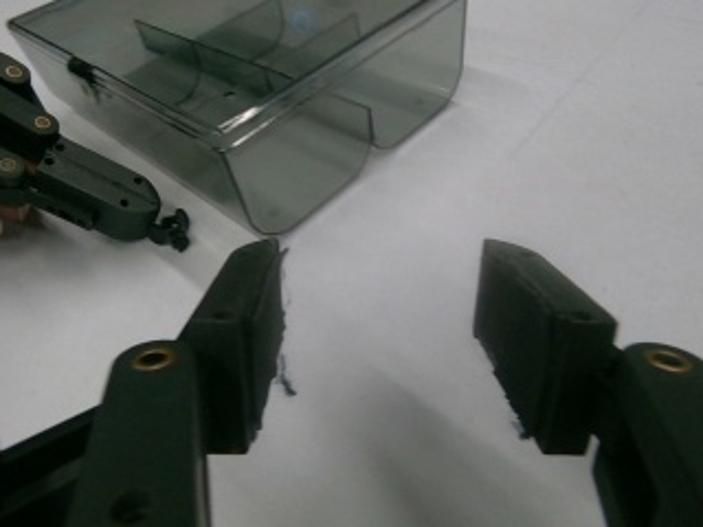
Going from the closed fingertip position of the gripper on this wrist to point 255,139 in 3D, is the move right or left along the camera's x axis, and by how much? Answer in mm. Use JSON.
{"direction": "left", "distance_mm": 34}

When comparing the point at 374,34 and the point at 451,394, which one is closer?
the point at 451,394

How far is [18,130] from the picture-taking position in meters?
0.16

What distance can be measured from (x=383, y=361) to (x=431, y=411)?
0.77 inches

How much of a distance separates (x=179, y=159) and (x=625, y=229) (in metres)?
0.15

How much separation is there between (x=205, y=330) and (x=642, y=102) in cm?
20.4

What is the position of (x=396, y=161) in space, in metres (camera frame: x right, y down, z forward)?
(0.018, -0.041, 0.190)

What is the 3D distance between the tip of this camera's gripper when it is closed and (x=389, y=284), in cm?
4.0

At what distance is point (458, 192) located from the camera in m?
0.17

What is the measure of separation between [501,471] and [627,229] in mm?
90

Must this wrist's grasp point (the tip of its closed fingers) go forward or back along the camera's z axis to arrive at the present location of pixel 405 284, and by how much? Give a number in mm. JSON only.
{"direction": "forward", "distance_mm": 39}

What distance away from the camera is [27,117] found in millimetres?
161

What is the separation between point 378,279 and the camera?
15.3 centimetres

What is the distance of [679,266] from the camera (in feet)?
0.47

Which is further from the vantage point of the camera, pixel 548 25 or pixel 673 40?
pixel 548 25

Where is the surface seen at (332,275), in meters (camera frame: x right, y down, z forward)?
(-0.006, 0.004, 0.157)

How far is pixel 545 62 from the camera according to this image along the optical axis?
22.5cm

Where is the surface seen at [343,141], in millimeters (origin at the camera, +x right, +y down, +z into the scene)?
(-3, -42, 166)

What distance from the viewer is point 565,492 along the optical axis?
0.11m

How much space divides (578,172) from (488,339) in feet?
0.36

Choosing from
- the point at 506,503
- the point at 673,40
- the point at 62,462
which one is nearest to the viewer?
the point at 62,462

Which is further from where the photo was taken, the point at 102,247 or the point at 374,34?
the point at 102,247

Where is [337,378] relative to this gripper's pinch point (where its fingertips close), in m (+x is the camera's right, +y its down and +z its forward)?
(-0.010, 0.026, 0.020)

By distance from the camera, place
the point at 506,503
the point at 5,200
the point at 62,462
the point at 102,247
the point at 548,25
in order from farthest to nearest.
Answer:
the point at 548,25 → the point at 102,247 → the point at 5,200 → the point at 506,503 → the point at 62,462

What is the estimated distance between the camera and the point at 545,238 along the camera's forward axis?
0.16 m

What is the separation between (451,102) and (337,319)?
12.2 centimetres

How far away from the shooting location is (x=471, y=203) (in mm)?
170
